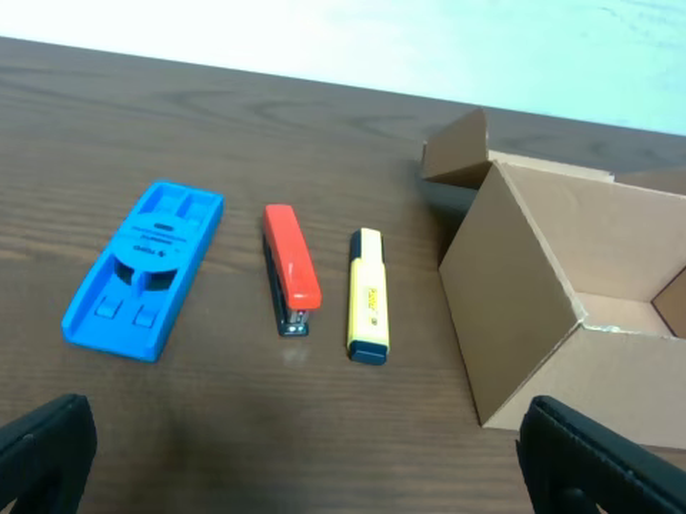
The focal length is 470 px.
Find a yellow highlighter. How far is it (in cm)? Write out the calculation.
Position in the image: (368, 314)
Endpoints: (349, 296), (386, 296)
Span in pixels = 386 - 349 = 37 px
True span: about 2.5 cm
Distance from the camera = focal length * true span / span in pixels = 470 * 2.5 / 37 = 31.8 cm
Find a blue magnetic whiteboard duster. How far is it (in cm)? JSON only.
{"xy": [126, 301], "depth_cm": 27.3}
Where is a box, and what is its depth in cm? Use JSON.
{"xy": [600, 277], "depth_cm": 35.1}
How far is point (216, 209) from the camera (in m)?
0.334
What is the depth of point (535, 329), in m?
0.227
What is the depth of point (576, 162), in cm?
56.7
